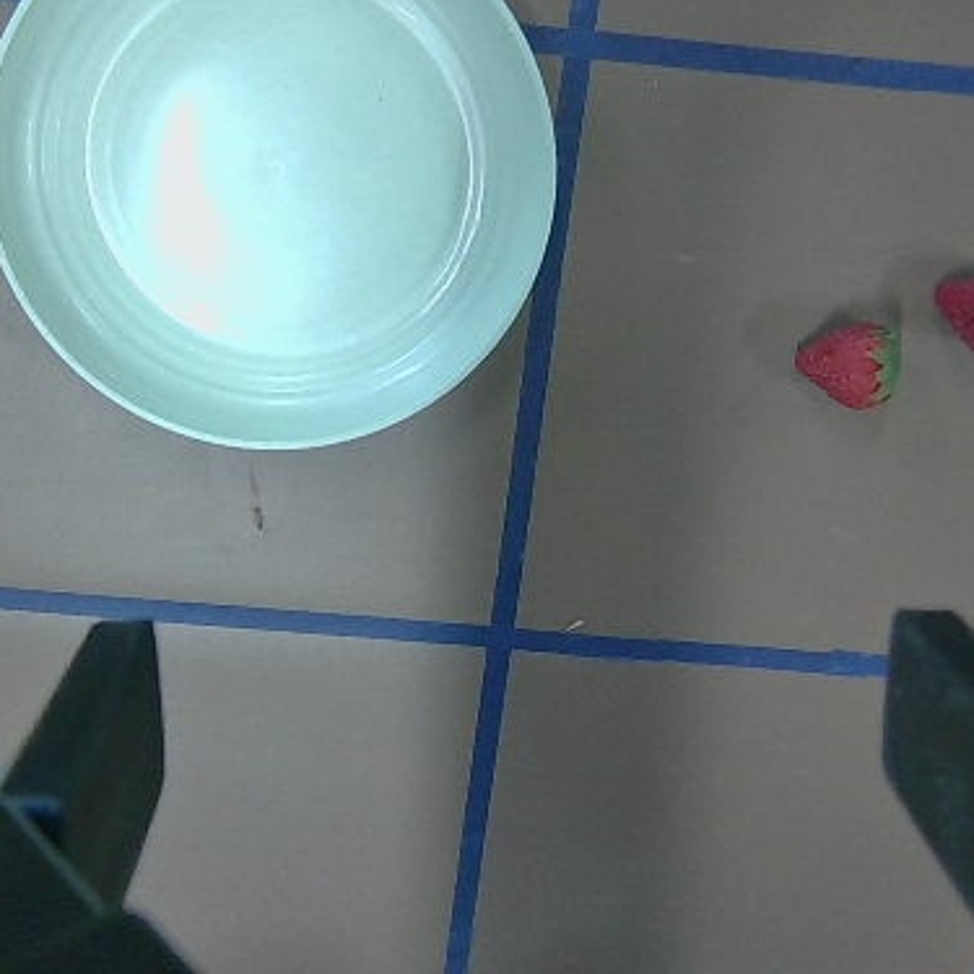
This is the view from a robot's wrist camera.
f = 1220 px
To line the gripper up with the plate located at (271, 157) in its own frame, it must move 0.048 m up.
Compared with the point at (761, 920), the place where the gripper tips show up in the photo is higher.
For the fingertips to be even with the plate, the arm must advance 0.291 m.
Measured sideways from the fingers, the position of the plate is 0.076 m to the left.
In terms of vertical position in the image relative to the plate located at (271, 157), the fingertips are further down.
